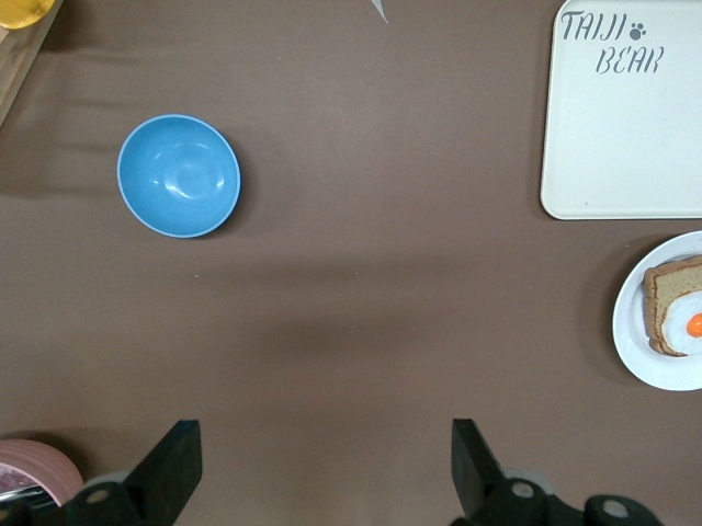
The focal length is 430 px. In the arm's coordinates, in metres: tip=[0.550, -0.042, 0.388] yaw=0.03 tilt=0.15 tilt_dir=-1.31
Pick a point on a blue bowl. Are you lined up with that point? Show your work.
Blue bowl: pixel (179, 178)
Spot straight below the gripper: (335, 244)
Offset right in the picture ≈ -0.184 m
Offset up in the picture ≈ 0.089 m
Picture right, in the arm's axes = (cos(yaw), sin(yaw)) = (cos(0.03), sin(0.03)) = (1.000, 0.030)
Picture up, in the arm's axes = (-sin(yaw), cos(yaw)) = (-0.030, 1.000)
Move = offset right × picture right + offset up × picture up = -0.184 × (1.000, 0.030) + 0.089 × (-0.030, 1.000) = (-0.187, 0.083) m
Target = tip + move = (0.550, -0.042) + (-0.187, 0.083) = (0.363, 0.041) m
Length of the move = √((-0.187)² + 0.083²) = 0.205 m
Lined up (within 0.02 m)? 0.205 ≥ 0.02, so no
